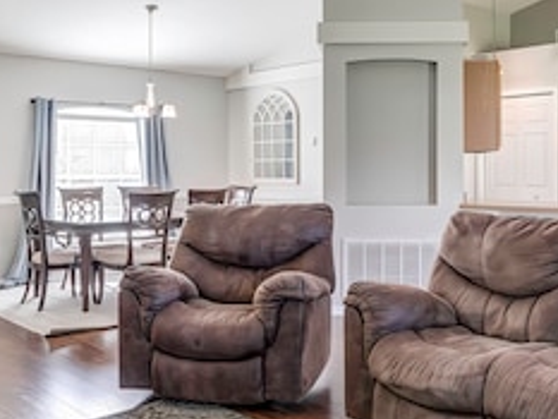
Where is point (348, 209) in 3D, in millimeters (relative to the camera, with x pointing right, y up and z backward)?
(553, 11, -5476)

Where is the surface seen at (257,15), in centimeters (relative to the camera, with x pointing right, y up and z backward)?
(-20, 203, -743)

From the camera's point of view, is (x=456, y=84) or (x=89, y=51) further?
(x=89, y=51)

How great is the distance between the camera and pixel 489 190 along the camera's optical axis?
7.80 meters

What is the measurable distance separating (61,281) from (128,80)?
8.67 ft

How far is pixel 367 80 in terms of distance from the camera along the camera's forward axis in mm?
5501

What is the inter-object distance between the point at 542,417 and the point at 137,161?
7.62m

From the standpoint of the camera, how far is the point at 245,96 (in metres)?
9.66

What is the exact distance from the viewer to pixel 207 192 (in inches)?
303

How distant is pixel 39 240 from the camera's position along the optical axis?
6.75m

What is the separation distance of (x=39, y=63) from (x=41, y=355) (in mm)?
4654

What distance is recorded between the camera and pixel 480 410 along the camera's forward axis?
272 centimetres

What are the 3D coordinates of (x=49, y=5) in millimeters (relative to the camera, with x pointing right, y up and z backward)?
(-2070, 1893, -6803)

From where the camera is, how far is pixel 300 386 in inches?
142

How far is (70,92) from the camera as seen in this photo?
347 inches

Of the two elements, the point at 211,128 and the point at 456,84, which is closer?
the point at 456,84

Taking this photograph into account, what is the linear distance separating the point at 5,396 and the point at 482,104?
418 cm

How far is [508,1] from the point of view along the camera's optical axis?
7903 millimetres

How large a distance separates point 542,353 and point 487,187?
525 cm

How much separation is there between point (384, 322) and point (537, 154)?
4794 millimetres
